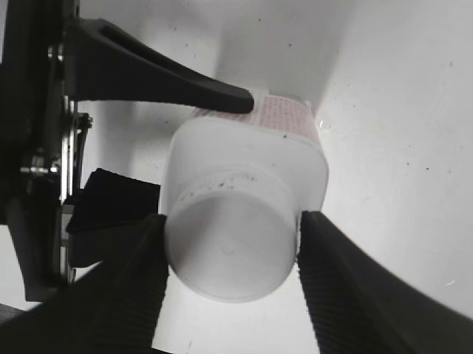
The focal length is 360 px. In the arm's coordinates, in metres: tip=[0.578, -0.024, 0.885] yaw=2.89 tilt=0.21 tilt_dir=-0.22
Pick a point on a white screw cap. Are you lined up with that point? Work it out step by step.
White screw cap: at (230, 247)
Going straight down, the gripper lands at: (234, 239)
Offset right in the image ≈ 0.002 m
Offset up in the image ≈ 0.009 m (measured in the arm's xy plane; from this camera angle, the point appears below the landing spot)
Image right, in the arm's axes = (cos(yaw), sin(yaw)) = (cos(2.89), sin(2.89)) = (-0.969, 0.249)
Image up, in the arm's axes = (-sin(yaw), cos(yaw)) = (-0.249, -0.969)
Move = offset right · image right + offset up · image up = 0.002 · (-0.969, 0.249) + 0.009 · (-0.249, -0.969) = (-0.004, -0.008) m
New position = tip + move = (0.578, -0.024) + (-0.004, -0.008) = (0.574, -0.032) m
Length of the move = √((-0.004)² + (-0.008)²) = 0.009 m
Lined up (within 0.02 m)? 0.009 < 0.02, so yes
